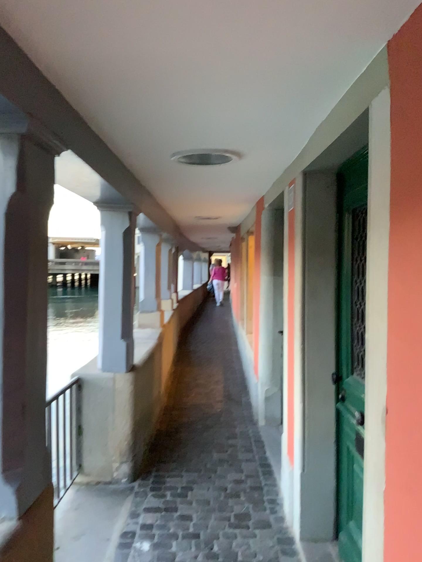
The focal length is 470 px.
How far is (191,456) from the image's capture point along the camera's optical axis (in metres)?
3.48

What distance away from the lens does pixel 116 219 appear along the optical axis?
3.18m

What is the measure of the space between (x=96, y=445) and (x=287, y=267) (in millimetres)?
2067

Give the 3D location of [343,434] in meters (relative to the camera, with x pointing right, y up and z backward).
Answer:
(0.65, -0.79, -2.31)

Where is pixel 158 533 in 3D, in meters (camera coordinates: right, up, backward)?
(-0.28, -1.40, -2.54)

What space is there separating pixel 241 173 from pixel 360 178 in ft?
3.75

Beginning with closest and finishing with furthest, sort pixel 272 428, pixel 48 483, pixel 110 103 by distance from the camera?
pixel 48 483 → pixel 110 103 → pixel 272 428

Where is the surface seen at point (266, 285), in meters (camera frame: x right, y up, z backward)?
(0.51, -0.10, -4.31)

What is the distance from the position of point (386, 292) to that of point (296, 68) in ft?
2.42

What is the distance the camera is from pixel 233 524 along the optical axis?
261cm

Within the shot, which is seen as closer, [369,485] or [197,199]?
[369,485]

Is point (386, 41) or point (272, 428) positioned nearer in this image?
point (386, 41)

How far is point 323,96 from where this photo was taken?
65.2 inches

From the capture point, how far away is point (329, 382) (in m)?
2.41

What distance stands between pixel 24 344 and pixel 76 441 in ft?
6.65

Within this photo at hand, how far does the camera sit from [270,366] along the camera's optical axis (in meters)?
4.20

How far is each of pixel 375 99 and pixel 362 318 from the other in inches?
43.4

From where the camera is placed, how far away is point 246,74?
1440mm

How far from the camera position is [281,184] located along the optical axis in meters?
3.46

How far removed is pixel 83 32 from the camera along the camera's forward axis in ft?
3.76

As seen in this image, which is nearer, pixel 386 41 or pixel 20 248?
pixel 386 41

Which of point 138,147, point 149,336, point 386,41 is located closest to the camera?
point 386,41

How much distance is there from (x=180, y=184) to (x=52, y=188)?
1.06 m
